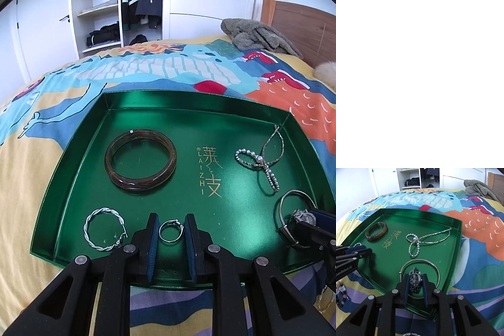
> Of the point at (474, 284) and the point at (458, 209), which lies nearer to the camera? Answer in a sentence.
The nearer to the camera, of the point at (474, 284) and the point at (458, 209), is the point at (474, 284).
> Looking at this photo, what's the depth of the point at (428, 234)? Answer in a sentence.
The photo places the point at (428, 234) at a depth of 19.1 centimetres.
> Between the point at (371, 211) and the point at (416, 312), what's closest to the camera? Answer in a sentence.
Looking at the point at (371, 211) and the point at (416, 312), the camera sits closer to the point at (416, 312).
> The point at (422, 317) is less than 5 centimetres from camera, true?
No.
